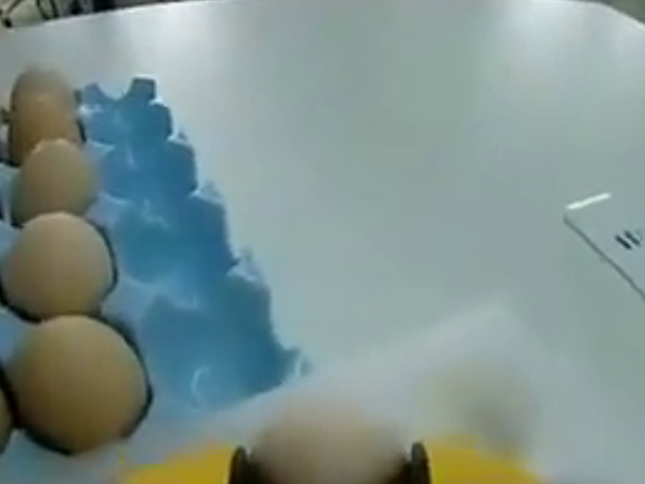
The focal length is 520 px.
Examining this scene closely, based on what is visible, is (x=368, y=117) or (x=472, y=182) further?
(x=368, y=117)

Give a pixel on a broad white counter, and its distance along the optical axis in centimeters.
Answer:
(524, 162), 32.8 centimeters

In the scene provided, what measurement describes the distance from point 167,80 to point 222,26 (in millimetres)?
135

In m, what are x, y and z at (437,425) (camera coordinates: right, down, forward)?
(0.035, 0.057, 0.150)

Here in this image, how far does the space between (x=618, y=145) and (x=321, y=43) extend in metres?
0.277

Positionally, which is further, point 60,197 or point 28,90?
point 28,90

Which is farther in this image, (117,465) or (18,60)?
(18,60)

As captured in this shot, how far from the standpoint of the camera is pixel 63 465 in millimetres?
127

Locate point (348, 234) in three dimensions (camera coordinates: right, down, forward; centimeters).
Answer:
(1.3, -0.4, 26.0)

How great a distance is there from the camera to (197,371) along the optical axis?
6.62 inches

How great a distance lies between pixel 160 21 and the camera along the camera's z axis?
483mm

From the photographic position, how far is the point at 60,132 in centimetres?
23.2

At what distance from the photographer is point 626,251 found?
266 mm

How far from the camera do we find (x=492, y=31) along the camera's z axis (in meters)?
0.543

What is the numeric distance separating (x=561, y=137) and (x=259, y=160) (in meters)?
0.230

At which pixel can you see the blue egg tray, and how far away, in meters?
(187, 261), 0.206 meters

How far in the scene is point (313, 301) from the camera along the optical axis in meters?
0.225

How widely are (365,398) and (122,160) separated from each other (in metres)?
0.164

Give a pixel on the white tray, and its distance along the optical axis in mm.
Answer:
(502,366), 168 mm

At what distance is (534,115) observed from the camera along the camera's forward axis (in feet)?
1.263
